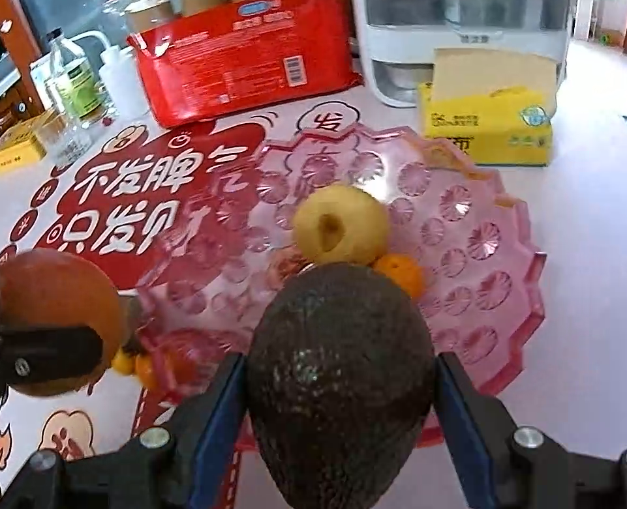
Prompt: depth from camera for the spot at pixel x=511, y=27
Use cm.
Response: Approximately 34.4 cm

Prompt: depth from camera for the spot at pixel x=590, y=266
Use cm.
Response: Approximately 28.2 cm

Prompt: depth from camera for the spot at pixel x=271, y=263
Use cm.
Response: Approximately 33.5 cm

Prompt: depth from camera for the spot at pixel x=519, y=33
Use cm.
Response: Approximately 34.1 cm

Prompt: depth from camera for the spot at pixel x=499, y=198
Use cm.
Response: Approximately 26.5 cm

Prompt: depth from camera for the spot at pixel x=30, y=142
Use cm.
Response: Approximately 57.4 cm

